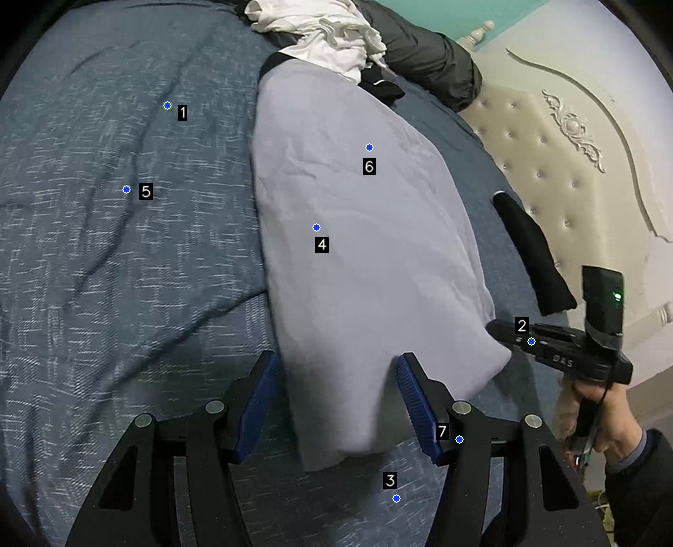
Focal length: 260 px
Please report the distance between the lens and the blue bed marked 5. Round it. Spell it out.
eleven centimetres
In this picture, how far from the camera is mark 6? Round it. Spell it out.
twenty centimetres
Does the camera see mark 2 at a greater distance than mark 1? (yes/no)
yes
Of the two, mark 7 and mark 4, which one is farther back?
mark 4
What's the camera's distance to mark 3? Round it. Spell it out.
twelve centimetres
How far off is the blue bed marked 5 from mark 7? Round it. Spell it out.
twenty centimetres
